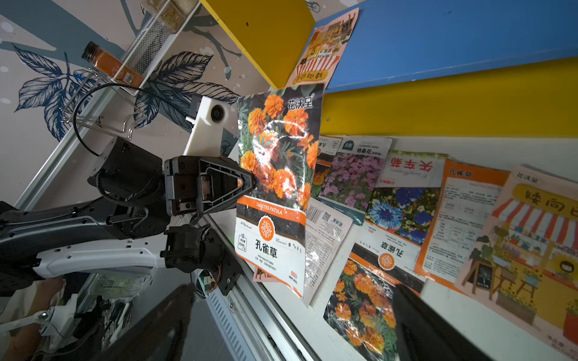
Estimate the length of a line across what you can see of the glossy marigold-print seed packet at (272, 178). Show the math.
Physical span ≈ 17.2 cm
Opposite edges: (263, 270), (281, 89)
Apparent span = √((281 − 263)² + (270 − 89)²) = 182 px
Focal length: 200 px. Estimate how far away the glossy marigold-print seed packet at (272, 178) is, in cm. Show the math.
Depth = focal length × physical span / apparent span = 200 × 17.2 / 182 = 18.9 cm
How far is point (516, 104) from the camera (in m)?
0.304
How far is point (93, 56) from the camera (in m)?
0.443
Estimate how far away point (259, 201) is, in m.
0.220
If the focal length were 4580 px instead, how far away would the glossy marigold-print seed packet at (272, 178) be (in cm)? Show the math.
Depth = focal length × physical span / apparent span = 4580 × 17.2 / 182 = 432.8 cm
